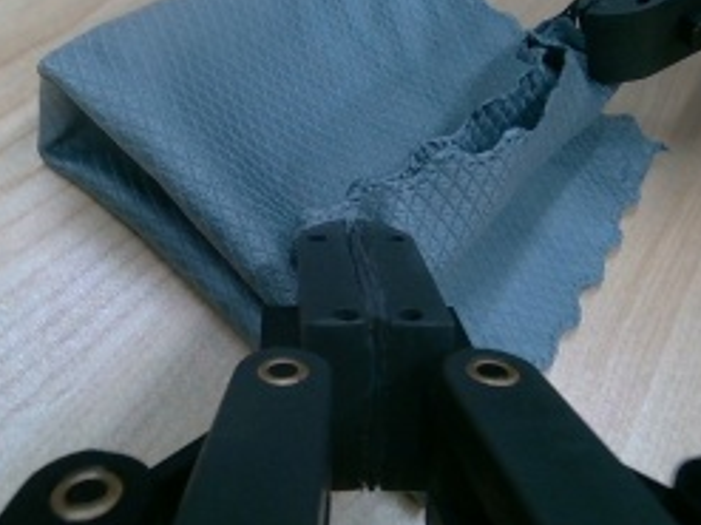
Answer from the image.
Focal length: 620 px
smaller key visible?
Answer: no
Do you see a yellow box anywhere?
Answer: no
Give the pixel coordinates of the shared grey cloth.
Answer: (313, 109)
